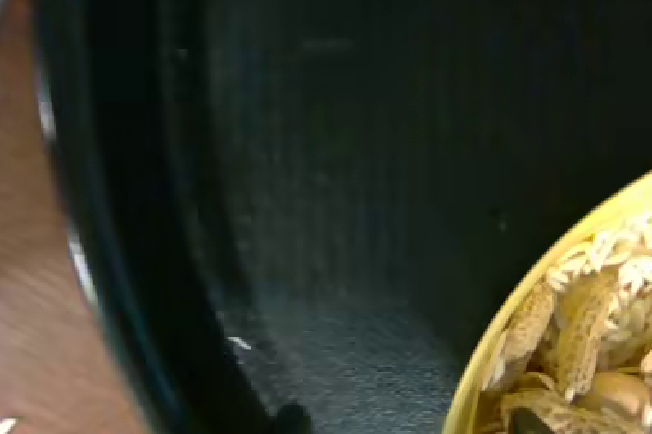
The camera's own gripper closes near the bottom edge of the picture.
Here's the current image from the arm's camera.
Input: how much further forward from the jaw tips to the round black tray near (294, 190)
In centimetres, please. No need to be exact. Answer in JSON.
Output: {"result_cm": 5}
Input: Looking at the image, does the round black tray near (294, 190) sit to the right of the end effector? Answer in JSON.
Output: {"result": false}
